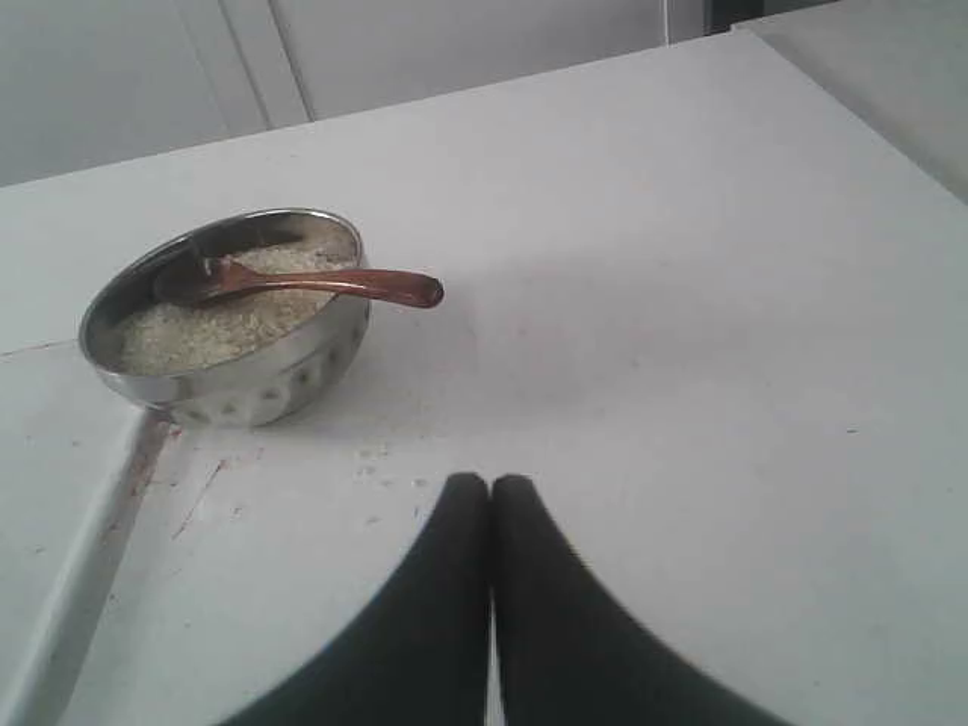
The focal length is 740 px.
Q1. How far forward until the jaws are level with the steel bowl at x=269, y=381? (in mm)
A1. 222

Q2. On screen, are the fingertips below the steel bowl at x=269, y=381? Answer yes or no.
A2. yes

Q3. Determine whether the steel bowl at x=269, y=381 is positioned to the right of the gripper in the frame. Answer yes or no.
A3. no

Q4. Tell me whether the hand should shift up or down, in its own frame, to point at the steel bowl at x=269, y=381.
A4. down

